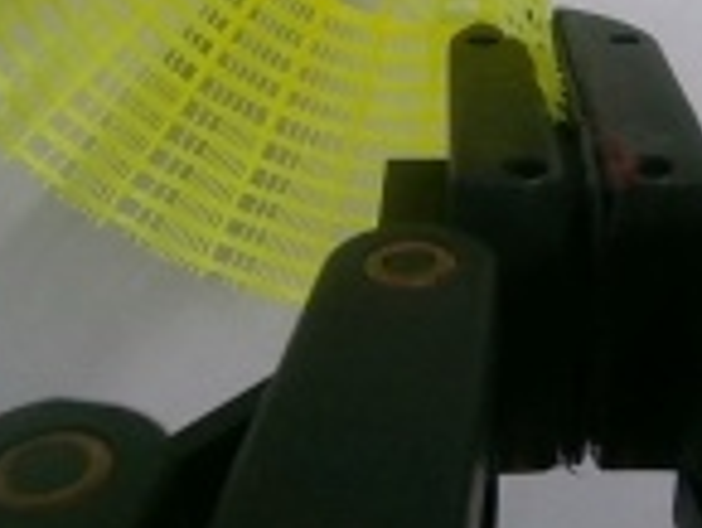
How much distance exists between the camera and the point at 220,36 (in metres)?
0.12

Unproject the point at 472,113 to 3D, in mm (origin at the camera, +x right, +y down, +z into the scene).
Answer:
(11, -14, 96)

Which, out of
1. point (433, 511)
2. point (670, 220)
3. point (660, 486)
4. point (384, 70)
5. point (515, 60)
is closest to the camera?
point (433, 511)

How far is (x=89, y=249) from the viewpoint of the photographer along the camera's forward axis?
0.14 metres

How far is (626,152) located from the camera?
0.282 ft

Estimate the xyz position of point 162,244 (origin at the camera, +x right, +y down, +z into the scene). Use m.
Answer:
(-0.023, -0.003, 0.137)

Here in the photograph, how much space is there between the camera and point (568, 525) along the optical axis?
160mm

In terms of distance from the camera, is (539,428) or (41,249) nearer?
(539,428)

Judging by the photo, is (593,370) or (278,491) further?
(593,370)

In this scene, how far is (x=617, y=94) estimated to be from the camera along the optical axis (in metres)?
0.10

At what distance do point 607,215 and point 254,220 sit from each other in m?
0.06

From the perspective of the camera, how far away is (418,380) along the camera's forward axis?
2.66 inches

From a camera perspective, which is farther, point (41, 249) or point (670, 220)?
point (41, 249)

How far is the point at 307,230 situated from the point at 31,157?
0.04 metres

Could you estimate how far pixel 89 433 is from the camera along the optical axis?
0.222 feet

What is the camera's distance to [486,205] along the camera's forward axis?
0.08 m

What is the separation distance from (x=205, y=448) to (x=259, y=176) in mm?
65

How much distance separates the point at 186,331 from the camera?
142 millimetres

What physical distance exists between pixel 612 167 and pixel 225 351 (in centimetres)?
7.3

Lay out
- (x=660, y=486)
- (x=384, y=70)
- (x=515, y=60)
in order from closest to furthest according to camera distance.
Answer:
(x=515, y=60) → (x=384, y=70) → (x=660, y=486)

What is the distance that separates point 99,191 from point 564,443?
0.230 feet

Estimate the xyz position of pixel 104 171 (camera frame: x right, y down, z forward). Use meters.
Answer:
(-0.029, -0.011, 0.132)

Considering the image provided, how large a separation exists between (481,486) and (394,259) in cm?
2.3
